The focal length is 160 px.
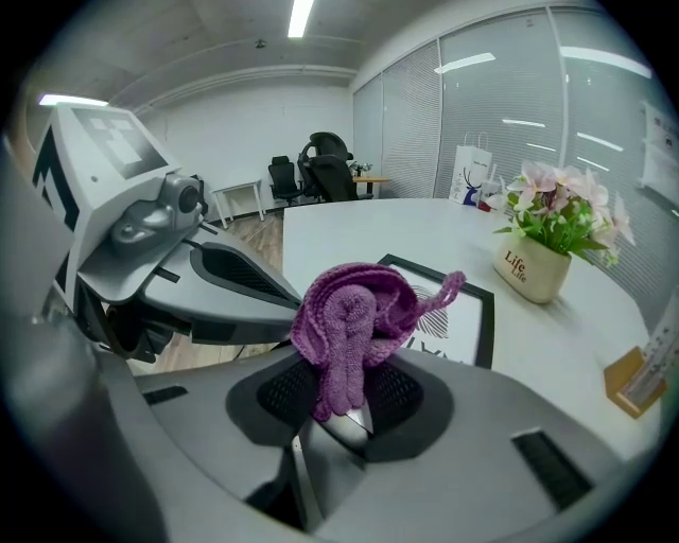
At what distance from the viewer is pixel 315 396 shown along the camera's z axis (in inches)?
3.41

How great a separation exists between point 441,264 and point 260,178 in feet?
12.405

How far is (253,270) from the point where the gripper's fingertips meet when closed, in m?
0.082

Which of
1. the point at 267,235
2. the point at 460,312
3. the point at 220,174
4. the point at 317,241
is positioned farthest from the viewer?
the point at 220,174

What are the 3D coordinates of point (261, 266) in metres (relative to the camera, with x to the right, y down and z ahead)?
(-0.067, 0.000, 0.125)

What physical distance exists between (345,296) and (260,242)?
7.842 ft

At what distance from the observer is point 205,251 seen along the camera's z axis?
0.287ft

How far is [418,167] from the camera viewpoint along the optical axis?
66.60 inches

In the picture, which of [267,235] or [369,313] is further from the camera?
[267,235]

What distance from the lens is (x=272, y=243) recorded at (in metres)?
2.094

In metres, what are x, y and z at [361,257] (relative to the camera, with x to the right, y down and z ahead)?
(0.030, -0.014, 0.253)

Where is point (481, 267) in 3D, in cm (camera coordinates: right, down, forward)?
(23.7, 0.3, 22.3)

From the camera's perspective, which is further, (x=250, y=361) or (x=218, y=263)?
(x=218, y=263)

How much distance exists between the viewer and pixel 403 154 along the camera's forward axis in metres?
1.864

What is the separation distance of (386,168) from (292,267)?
2721 millimetres

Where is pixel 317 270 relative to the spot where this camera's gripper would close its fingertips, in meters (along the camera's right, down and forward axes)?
(-0.027, -0.046, 0.117)

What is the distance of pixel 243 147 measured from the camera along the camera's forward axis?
250.5cm

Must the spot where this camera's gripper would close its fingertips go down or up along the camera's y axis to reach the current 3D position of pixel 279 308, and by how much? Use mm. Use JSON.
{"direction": "up", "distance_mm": 26}

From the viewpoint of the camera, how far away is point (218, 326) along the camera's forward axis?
0.219 feet

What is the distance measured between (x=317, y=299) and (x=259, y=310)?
0.037 meters

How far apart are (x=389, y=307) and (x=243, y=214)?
4011 millimetres

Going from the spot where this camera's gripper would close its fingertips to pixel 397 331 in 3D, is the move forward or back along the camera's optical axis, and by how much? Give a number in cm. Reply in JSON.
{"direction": "back", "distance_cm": 2.2}

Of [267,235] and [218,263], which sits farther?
[267,235]

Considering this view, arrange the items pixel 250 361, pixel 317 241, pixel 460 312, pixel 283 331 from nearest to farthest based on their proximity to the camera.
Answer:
pixel 250 361, pixel 283 331, pixel 460 312, pixel 317 241

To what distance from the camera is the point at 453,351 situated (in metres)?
0.112

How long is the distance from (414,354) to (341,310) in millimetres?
47

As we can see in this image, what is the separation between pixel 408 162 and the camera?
182.1 cm
